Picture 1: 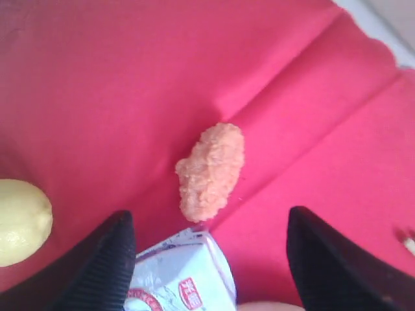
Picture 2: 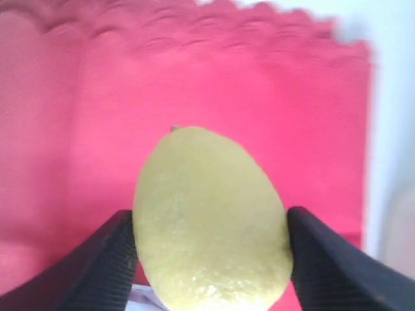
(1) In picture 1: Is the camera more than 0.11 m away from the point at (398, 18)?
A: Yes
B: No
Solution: A
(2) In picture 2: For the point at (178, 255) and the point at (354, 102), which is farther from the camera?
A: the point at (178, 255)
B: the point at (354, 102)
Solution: B
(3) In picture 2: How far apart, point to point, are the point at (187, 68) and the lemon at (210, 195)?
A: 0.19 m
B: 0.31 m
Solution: A
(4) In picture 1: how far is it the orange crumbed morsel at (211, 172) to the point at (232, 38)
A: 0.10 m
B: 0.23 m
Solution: A
